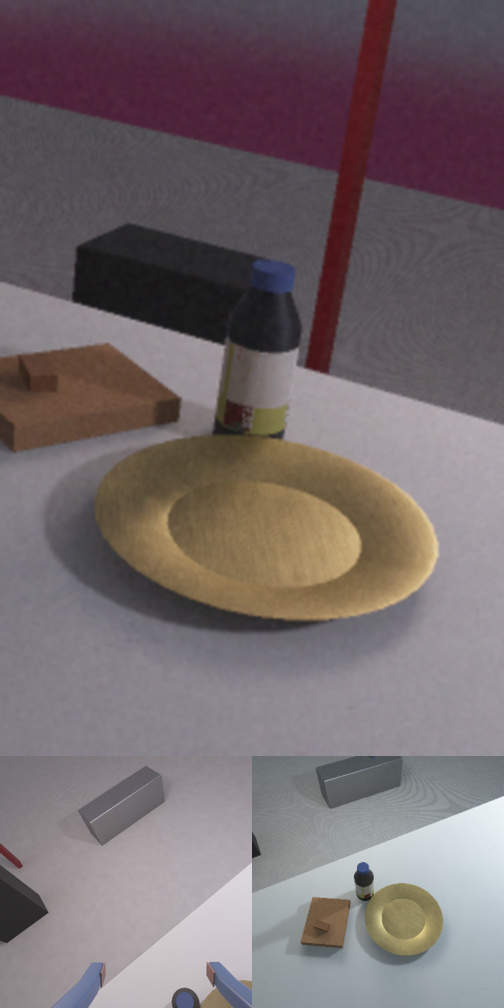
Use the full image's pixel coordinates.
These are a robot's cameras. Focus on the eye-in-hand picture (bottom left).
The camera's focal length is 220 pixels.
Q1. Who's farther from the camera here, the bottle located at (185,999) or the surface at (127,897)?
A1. the surface at (127,897)

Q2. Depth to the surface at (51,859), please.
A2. around 202 cm

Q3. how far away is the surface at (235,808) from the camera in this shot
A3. around 178 cm

